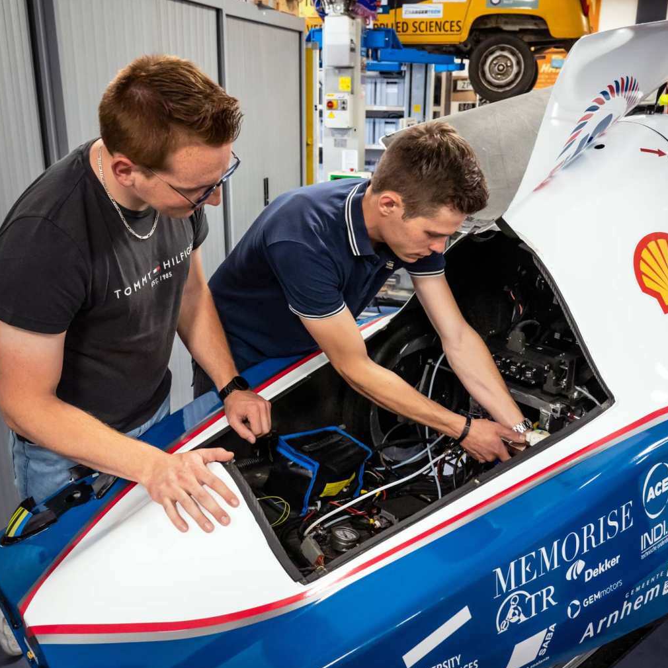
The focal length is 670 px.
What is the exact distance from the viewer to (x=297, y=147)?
445cm

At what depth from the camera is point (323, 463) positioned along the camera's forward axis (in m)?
1.76

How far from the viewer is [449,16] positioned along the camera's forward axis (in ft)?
24.1

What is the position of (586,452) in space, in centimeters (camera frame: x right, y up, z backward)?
(58, -27, -154)

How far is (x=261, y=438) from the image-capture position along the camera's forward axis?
71.6 inches

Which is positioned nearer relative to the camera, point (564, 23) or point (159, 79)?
point (159, 79)

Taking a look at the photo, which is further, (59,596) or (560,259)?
(560,259)

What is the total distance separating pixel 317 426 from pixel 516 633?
0.92m

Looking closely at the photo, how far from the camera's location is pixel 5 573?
4.86ft

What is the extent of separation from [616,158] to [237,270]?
4.05 feet

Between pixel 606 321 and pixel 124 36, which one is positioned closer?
pixel 606 321

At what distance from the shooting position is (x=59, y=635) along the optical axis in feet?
4.15

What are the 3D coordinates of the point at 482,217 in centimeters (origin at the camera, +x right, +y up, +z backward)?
(53, 41, -237)

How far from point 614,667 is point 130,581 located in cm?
145

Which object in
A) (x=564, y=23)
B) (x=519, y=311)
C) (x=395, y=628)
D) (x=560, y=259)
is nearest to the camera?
(x=395, y=628)

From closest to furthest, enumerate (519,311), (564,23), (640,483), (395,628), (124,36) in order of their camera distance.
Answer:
(395,628) < (640,483) < (519,311) < (124,36) < (564,23)

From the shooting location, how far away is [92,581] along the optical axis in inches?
53.2

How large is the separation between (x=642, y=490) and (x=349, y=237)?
3.15 feet

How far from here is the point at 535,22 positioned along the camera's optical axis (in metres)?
7.26

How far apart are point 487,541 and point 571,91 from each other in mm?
1236

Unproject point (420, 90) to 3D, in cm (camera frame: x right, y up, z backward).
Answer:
(102, 288, -790)

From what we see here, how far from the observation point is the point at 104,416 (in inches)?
67.5

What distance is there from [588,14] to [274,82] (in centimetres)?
493
